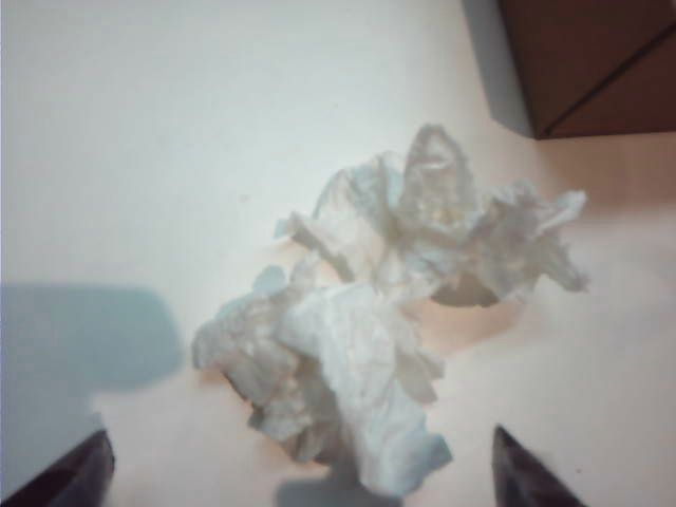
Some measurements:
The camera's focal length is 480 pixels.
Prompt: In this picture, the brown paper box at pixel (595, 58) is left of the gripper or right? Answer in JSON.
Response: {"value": "right"}

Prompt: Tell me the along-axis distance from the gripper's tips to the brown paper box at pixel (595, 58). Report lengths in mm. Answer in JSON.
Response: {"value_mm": 91}

